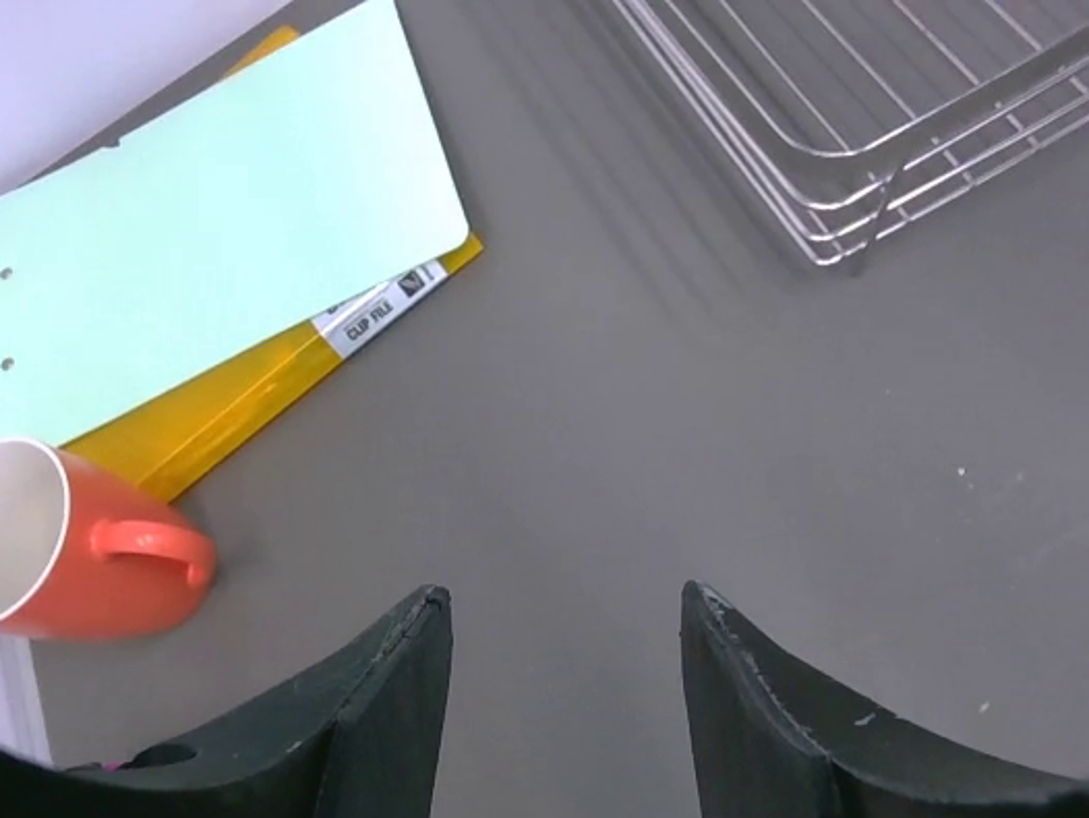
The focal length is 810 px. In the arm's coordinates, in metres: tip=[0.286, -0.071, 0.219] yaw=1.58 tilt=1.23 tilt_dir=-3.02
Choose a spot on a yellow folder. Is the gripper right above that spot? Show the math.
Yellow folder: at (237, 394)
Going straight down, the gripper lands at: (705, 703)
Error right in the picture ≈ -0.228 m
Error up in the picture ≈ 0.157 m
Picture right, in the arm's axes = (cos(yaw), sin(yaw)) = (cos(1.58), sin(1.58)) = (-0.009, 1.000)
Picture up, in the arm's axes = (-sin(yaw), cos(yaw)) = (-1.000, -0.009)
Move = error right × picture right + error up × picture up = -0.228 × (-0.009, 1.000) + 0.157 × (-1.000, -0.009) = (-0.155, -0.229) m
New position = tip + move = (0.286, -0.071) + (-0.155, -0.229) = (0.131, -0.300) m
Distance to move = √((-0.155)² + (-0.229)²) = 0.277 m
Lined up (within 0.02 m)? 0.277 ≥ 0.02, so no
